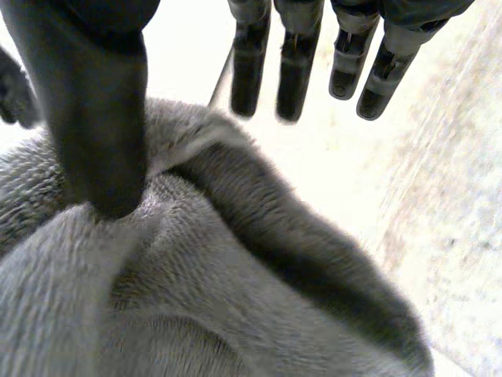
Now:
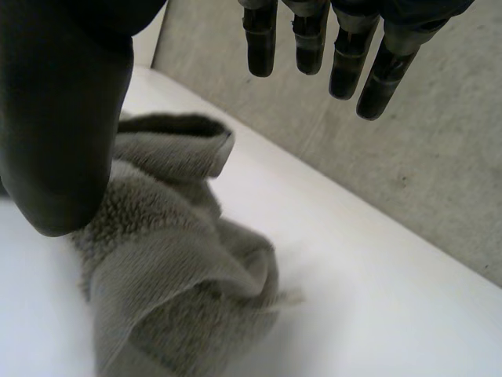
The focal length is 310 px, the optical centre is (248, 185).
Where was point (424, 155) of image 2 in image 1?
out of view
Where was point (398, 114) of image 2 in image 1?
[493, 242]
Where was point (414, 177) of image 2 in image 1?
out of view
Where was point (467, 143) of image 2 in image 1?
out of view
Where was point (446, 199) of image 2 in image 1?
out of view
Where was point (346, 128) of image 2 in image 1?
[416, 255]
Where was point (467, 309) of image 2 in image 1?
out of view
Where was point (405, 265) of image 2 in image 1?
out of view
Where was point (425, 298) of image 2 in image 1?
out of view
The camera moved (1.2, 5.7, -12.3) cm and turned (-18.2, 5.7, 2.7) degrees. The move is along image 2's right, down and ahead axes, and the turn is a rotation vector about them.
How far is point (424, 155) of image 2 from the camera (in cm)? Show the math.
Match in image 1: out of view, so can't triangulate
Depth by eye ≈ 55.4 cm
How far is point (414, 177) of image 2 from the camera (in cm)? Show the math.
Match in image 1: out of view, so can't triangulate
Depth by eye ≈ 56.9 cm
